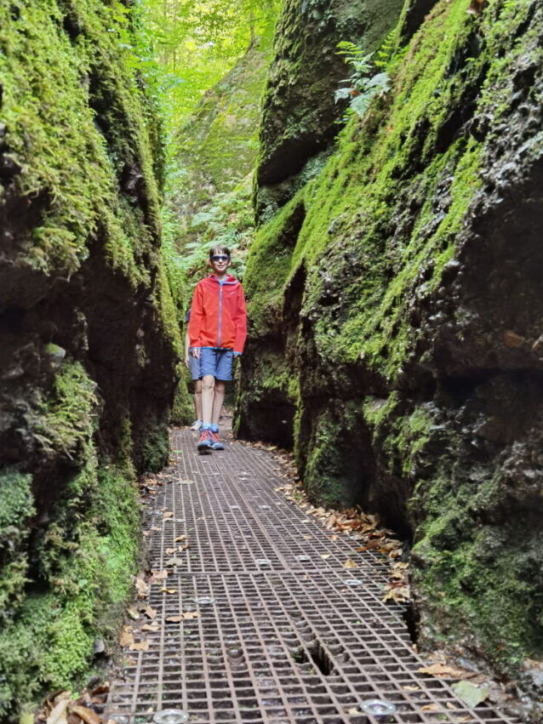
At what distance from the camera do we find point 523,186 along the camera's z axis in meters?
2.37

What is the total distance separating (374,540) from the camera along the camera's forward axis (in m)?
4.13

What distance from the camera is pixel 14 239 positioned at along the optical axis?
6.36 feet

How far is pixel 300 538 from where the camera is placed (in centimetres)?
436

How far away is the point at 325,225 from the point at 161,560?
4209 mm

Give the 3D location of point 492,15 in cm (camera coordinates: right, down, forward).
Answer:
(126, -198, 314)

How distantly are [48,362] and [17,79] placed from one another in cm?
113

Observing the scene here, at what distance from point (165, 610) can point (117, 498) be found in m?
0.83

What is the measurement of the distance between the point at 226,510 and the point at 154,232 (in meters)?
2.62

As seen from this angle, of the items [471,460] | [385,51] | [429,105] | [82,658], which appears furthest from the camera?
[385,51]

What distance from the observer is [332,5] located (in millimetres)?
8203

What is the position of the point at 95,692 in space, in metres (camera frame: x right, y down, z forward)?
(-0.73, 1.36, 2.24)

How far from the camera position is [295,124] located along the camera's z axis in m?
8.68

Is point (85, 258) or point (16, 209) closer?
point (16, 209)

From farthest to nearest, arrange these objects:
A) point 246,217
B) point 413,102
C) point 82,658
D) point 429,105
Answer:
point 246,217, point 413,102, point 429,105, point 82,658

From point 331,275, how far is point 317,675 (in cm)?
369

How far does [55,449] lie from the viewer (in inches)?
91.5

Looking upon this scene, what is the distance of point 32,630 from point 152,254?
3133 millimetres

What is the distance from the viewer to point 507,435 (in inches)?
107

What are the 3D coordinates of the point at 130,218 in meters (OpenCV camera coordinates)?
(-1.04, -1.06, 3.97)

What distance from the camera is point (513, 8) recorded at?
2836 mm

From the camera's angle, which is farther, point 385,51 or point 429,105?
point 385,51

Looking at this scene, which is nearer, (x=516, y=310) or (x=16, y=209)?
(x=16, y=209)
